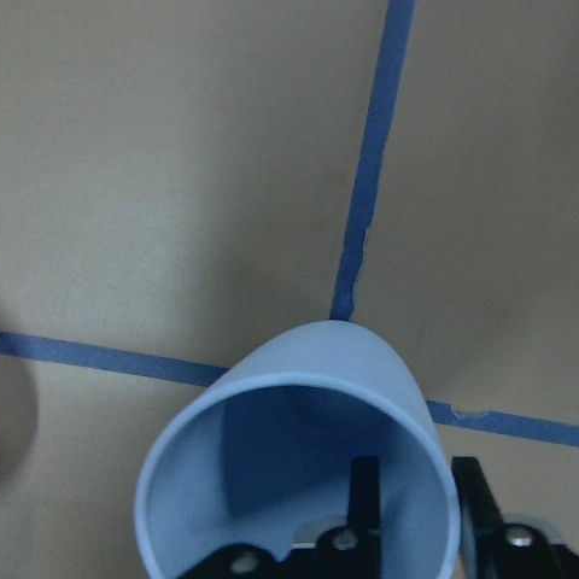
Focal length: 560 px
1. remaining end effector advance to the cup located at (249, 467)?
3.8 cm
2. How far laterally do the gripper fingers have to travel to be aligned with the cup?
left by 5.6 cm
